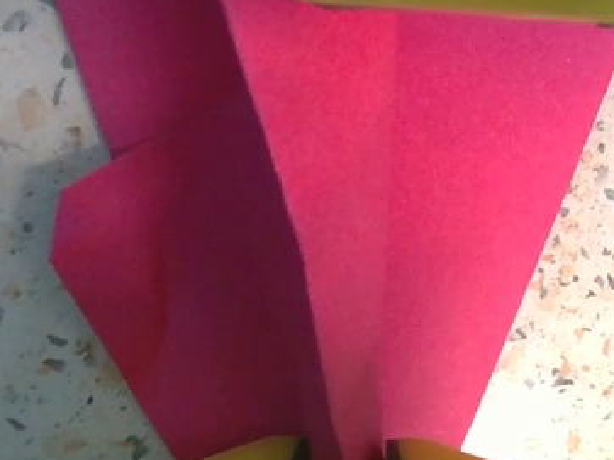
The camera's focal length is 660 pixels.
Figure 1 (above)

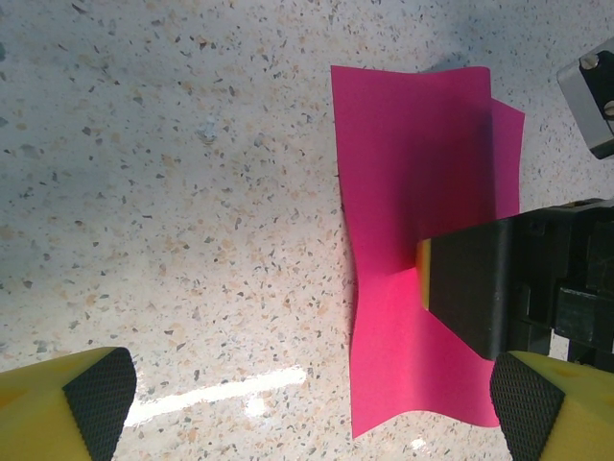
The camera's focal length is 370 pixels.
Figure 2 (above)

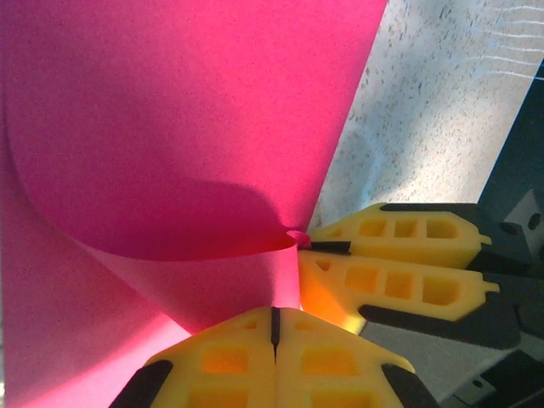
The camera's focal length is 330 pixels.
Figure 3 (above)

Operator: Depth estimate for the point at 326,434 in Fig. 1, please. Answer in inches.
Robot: about 3.4 inches
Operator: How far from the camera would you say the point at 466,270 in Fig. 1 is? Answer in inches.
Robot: about 4.1 inches
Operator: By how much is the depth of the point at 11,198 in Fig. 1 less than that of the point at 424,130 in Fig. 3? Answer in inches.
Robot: 4.1 inches
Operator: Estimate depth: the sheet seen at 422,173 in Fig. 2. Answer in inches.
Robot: about 8.2 inches
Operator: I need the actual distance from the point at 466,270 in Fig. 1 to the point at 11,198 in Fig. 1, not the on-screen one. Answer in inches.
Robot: about 2.6 inches
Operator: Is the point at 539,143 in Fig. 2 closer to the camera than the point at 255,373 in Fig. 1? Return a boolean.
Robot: false
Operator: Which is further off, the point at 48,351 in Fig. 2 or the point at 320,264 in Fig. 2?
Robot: the point at 320,264 in Fig. 2
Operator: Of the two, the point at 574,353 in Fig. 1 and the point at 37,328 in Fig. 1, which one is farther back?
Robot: the point at 574,353 in Fig. 1
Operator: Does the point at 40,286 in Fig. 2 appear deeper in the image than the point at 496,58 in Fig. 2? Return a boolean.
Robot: false
